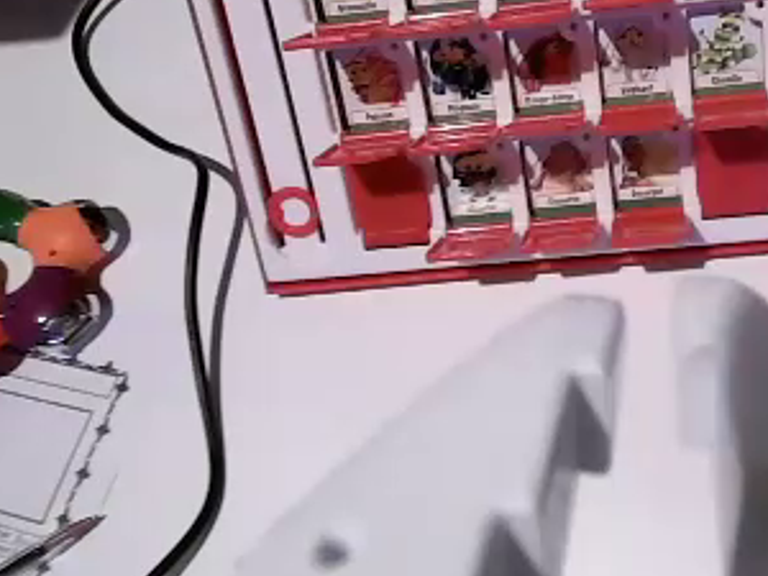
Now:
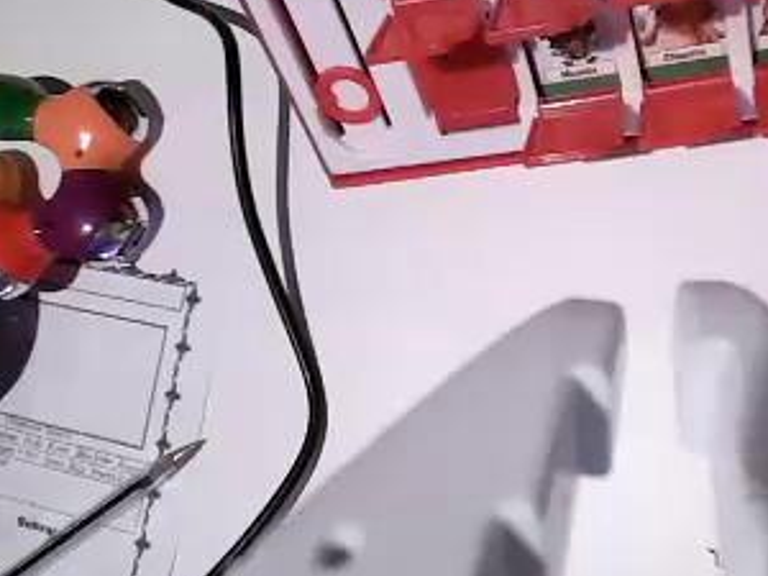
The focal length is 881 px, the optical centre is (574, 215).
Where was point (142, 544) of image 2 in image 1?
out of view
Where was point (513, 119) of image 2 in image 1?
[424, 239]
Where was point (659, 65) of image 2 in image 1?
[543, 206]
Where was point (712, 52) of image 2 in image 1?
[584, 199]
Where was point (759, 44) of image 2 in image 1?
[619, 195]
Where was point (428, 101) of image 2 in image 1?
[358, 220]
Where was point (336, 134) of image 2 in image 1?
[278, 245]
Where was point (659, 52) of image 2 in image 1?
[544, 196]
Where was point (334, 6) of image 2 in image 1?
[294, 135]
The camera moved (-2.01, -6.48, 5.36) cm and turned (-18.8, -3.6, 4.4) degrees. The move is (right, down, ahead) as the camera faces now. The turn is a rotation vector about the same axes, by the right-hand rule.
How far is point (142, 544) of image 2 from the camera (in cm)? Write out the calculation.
Same point in image 1: out of view, so can't triangulate
Estimated depth ≈ 29.6 cm
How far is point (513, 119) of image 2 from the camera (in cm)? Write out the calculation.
Same point in image 1: (424, 239)
Lens distortion: small
Corrected for the turn = (424, 239) rotated by (18.8, 3.6, -4.4) degrees = (466, -47)
Disparity in y = -47 - 119 = -166 px
Pixels from centre = -47 - 215 = -262 px
Depth = (focal length × move down - pixels from centre × move ahead) / disparity = (881 × (-6.48) - (-262) × 5.36) / (-166) = (-5708.88 - (-1404.32)) / (-166) = -4304.56 / (-166) = 25.9 cm
